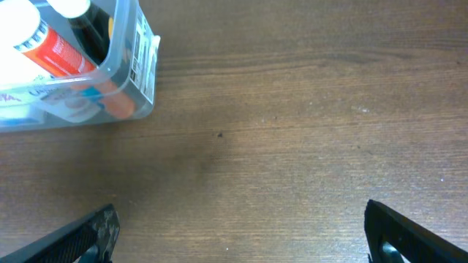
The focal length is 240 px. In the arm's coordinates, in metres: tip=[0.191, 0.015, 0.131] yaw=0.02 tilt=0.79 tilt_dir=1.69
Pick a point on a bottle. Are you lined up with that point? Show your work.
Bottle: pixel (33, 37)
Going straight down, the gripper lands at: (247, 219)
Gap right in the image ≈ -0.127 m
Gap up in the image ≈ 0.106 m
Image right, in the arm's axes = (cos(yaw), sin(yaw)) = (cos(0.02), sin(0.02)) = (1.000, 0.020)
Image up, in the arm's axes = (-sin(yaw), cos(yaw)) = (-0.020, 1.000)
Move = gap right × image right + gap up × image up = -0.127 × (1.000, 0.020) + 0.106 × (-0.020, 1.000) = (-0.129, 0.103) m
New position = tip + move = (0.191, 0.015) + (-0.129, 0.103) = (0.062, 0.118) m
Length of the move = √((-0.129)² + 0.103²) = 0.165 m
Lined up (within 0.02 m)? 0.165 ≥ 0.02, so no
